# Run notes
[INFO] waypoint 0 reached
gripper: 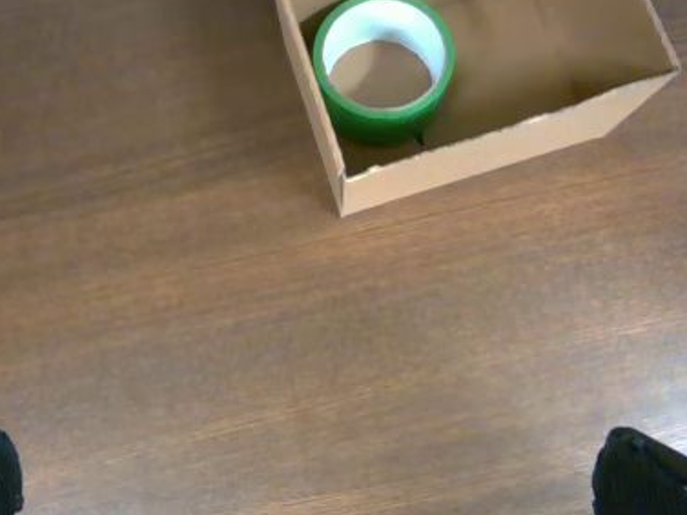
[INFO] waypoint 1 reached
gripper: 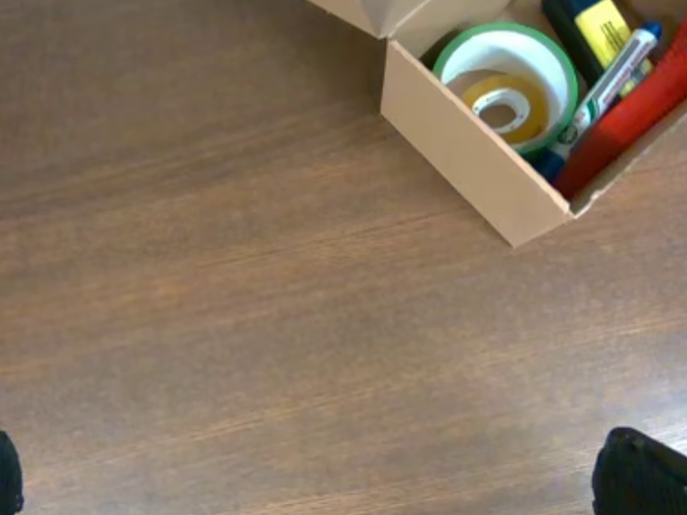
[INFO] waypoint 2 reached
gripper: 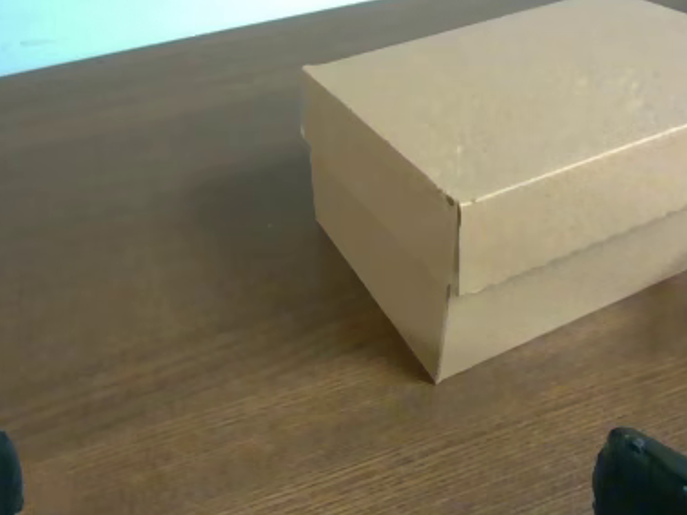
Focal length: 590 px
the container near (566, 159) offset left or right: Right by 9.2 centimetres.
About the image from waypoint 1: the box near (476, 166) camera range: 35.4 centimetres.
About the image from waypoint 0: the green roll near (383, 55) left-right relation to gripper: Right.
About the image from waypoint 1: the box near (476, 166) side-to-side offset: Right by 9.7 centimetres.
